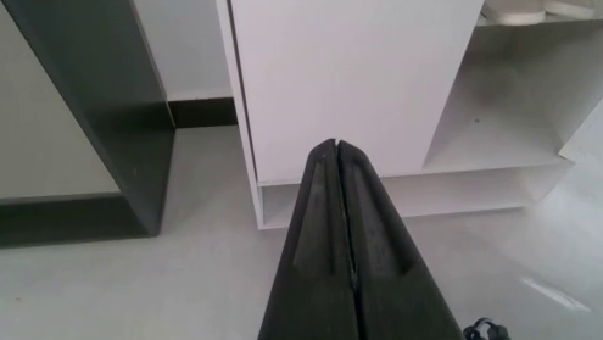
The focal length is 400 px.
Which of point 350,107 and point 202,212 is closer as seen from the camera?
point 350,107

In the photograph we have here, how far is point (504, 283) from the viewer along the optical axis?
0.687 meters

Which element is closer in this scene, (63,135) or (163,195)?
(63,135)

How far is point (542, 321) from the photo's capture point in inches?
25.65

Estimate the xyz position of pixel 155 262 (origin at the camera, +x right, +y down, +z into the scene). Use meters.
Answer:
(-0.259, 0.165, 0.707)

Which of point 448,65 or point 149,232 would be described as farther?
point 149,232

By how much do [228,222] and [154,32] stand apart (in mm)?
379

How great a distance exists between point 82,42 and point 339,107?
1.116ft

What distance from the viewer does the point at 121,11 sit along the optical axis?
64.2 centimetres

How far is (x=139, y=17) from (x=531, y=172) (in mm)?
774

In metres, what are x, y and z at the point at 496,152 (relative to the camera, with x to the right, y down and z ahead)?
(0.324, -0.028, 0.655)

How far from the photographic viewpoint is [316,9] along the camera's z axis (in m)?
0.411

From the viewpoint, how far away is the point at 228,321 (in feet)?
2.120

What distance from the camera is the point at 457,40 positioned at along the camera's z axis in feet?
1.487

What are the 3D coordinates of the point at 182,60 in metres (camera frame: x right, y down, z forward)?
(-0.235, -0.216, 0.786)

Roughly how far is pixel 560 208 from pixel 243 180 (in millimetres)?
627

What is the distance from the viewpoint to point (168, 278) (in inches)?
27.20

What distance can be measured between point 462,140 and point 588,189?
336 millimetres

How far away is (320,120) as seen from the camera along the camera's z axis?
537 millimetres

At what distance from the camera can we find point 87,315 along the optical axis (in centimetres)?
65.5

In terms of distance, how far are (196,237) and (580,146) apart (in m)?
0.664
